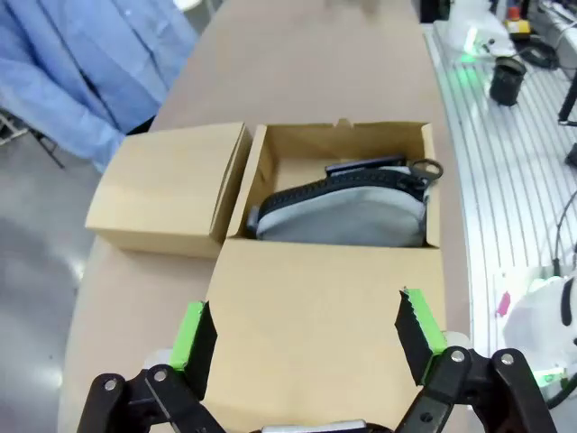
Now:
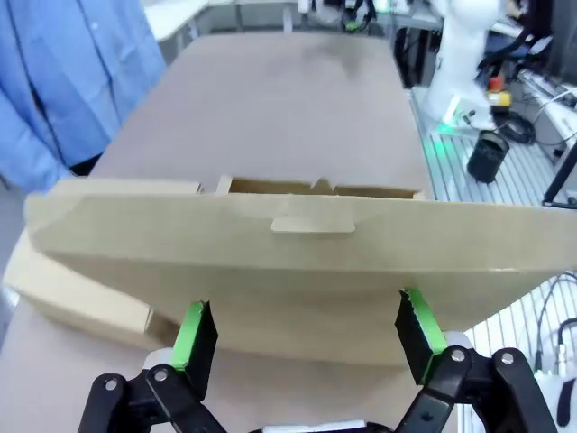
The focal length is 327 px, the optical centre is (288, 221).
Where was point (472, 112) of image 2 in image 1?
[492, 40]
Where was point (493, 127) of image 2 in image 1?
[514, 53]
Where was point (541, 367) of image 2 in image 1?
[559, 273]
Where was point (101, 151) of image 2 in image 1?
[153, 114]
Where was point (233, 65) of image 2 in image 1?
[261, 22]
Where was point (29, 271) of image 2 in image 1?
[108, 211]
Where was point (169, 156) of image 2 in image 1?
[214, 108]
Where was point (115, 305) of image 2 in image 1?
[181, 221]
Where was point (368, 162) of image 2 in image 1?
[386, 92]
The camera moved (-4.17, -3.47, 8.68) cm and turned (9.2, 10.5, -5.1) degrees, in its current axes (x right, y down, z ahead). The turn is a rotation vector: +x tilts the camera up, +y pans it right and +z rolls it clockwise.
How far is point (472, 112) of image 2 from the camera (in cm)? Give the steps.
Match in image 1: (492, 40)
Lens distortion: too large to triangulate
Depth ≈ 77.6 cm
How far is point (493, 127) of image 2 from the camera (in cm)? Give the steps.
Match in image 1: (514, 53)
Lens distortion: too large to triangulate
Depth ≈ 79.0 cm
